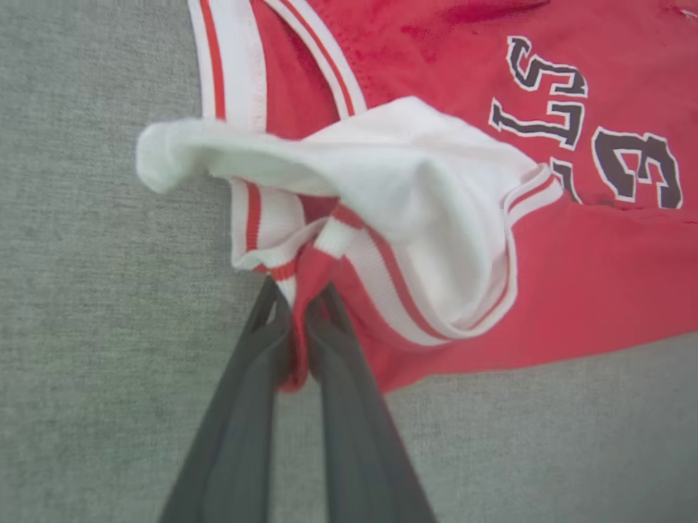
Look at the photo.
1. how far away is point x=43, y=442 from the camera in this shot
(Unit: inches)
3.9 inches from the camera.
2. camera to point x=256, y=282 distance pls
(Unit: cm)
12.6 centimetres, roughly.
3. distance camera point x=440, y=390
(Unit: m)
That's 0.155 metres.
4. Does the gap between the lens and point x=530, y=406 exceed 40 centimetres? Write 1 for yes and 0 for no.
0
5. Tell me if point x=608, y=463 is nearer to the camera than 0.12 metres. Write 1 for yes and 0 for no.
0
